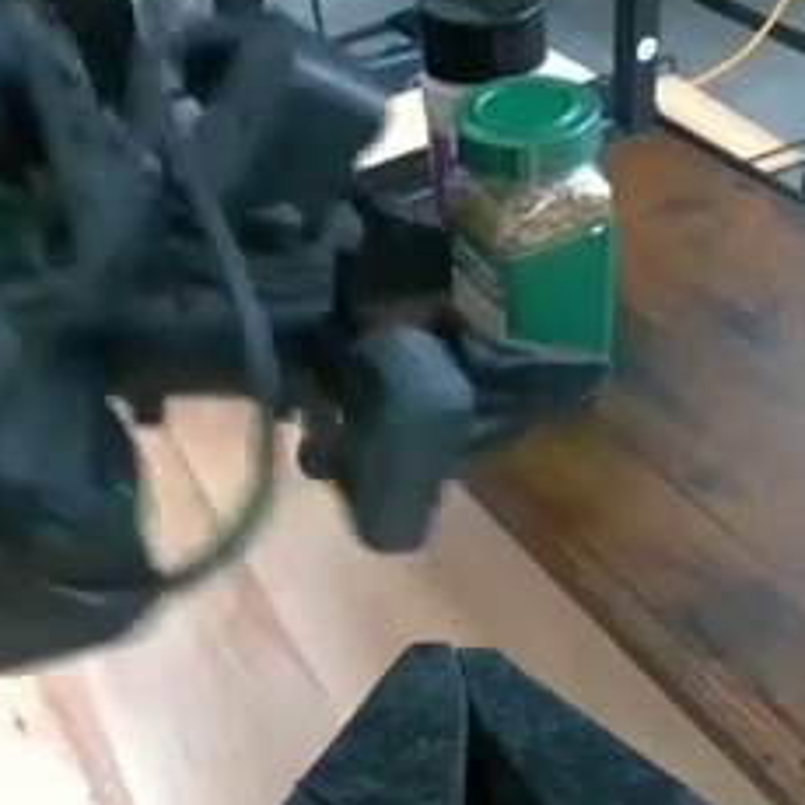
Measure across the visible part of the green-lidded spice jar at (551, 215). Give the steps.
Real span ≈ 4.9 cm
Opposite edges: (453, 215), (610, 215)
Apparent span = 610 - 453 = 157 px
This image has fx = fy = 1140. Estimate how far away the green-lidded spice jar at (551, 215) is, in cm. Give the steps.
Depth = focal length * real span / apparent span = 1140 * 4.9 / 157 = 35.6 cm
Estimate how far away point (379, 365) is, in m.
0.293
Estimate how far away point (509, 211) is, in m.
0.349
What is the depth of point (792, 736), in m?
0.305
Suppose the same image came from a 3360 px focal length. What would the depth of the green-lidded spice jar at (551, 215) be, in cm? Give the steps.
Depth = focal length * real span / apparent span = 3360 * 4.9 / 157 = 104.9 cm
